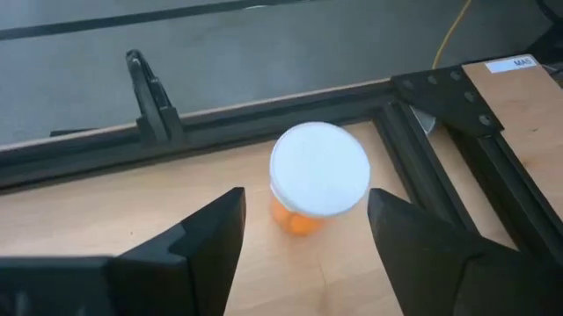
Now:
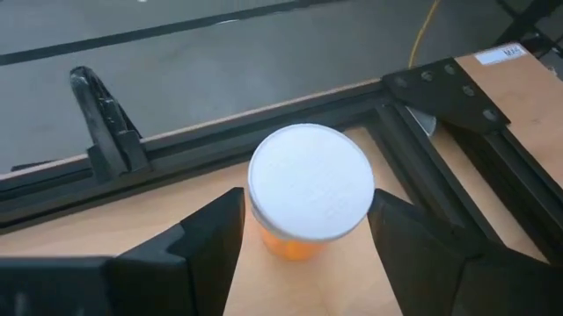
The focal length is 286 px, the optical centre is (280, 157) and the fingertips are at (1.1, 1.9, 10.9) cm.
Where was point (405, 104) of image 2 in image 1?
[410, 103]
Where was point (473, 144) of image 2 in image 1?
[468, 145]
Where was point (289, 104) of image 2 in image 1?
[307, 95]
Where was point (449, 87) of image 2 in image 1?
[452, 92]
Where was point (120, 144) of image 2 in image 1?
[163, 117]
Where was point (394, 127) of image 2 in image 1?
[397, 123]
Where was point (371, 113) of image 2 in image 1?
[378, 109]
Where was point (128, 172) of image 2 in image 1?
[169, 141]
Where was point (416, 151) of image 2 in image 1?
[414, 147]
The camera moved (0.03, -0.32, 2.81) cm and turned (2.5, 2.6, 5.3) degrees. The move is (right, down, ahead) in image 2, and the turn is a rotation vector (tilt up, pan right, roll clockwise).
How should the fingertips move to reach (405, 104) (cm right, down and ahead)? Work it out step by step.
Match in image 1: (410, 103)
Lens distortion: small
With the camera's turn undone = (410, 103) rotated by (-2.5, -2.6, -5.3) degrees = (389, 106)
Shift in x = 389 − 405 = -16 px
Pixels from centre = 389 − 280 = 109 px
Depth = (focal length × move right − pixels from centre × move ahead) ÷ shift = (286 × 0.03 − 109 × 2.81) ÷ (-16) = (8.58 − 306.29) ÷ (-16) = -297.71 ÷ (-16) = 18.6 cm
Right of the camera = (x − centre x) × depth ÷ focal length = (405 − 280) × 18.6 ÷ 286 = 8.1 cm
Down from the camera = (y − centre y) × depth ÷ focal length = (104 − 157) × 18.6 ÷ 286 = -3.4 cm
Offset = (right, down, depth) − fingertips = (8.1, -3.4, 18.6) − (1.1, 1.9, 10.9) = (7.0, -5.3, 7.7) cm
Would closing now pinch that exact spot? no
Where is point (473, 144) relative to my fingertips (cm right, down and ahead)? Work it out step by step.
Match in image 1: (468, 145)
Lens distortion: small
With the camera's turn undone = (468, 145) rotated by (-2.5, -2.6, -5.3) degrees = (448, 141)
Shift in x = 448 − 473 = -25 px
Pixels from centre = 448 − 280 = 168 px
Depth = (focal length × move right − pixels from centre × move ahead) ÷ shift = (286 × 0.03 − 168 × 2.81) ÷ (-25) = (8.58 − 472.08) ÷ (-25) = -463.5 ÷ (-25) = 18.5 cm
Right of the camera = (x − centre x) × depth ÷ focal length = (473 − 280) × 18.5 ÷ 286 = 12.5 cm
Down from the camera = (y − centre y) × depth ÷ focal length = (144 − 157) × 18.5 ÷ 286 = -0.8 cm
Offset = (right, down, depth) − fingertips = (12.5, -0.8, 18.5) − (1.1, 1.9, 10.9) = (11.4, -2.7, 7.6) cm
Would closing now pinch that exact spot? no
